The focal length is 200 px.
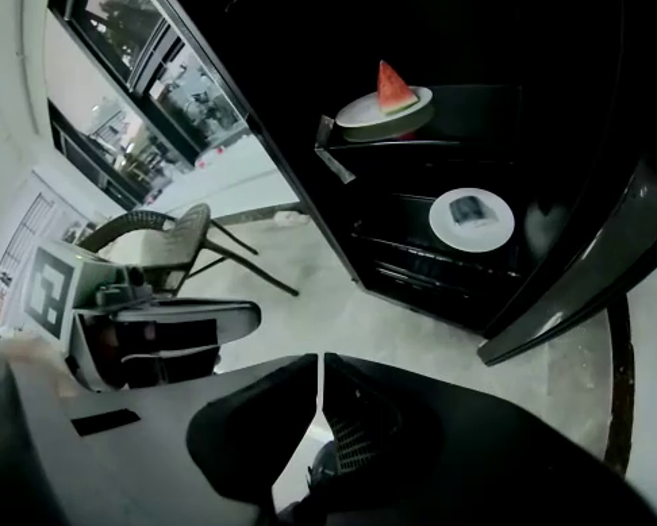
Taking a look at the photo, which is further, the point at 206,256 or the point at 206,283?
the point at 206,256

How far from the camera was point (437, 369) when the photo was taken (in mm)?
448

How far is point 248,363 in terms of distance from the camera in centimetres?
67.6

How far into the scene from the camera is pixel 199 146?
46.35 inches

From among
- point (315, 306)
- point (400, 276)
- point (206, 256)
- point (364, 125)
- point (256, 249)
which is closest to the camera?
point (364, 125)

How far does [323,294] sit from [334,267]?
0.106 metres

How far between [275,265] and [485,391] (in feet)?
2.729

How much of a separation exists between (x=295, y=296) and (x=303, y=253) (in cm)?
18.9

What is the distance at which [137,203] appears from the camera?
6.707 feet

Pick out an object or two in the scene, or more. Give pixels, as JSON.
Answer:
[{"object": "fridge", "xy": [529, 20]}]

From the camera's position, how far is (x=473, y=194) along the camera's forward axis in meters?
0.325

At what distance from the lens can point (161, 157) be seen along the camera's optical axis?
1.372 m

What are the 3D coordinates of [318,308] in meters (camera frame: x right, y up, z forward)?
(-0.033, -0.154, 0.673)

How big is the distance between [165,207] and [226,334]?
1.845 metres

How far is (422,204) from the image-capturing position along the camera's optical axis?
1.320 ft

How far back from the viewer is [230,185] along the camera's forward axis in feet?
3.005

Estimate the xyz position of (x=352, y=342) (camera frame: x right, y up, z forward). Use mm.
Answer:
(70, -233, 575)

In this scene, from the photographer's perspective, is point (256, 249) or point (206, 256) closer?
point (256, 249)
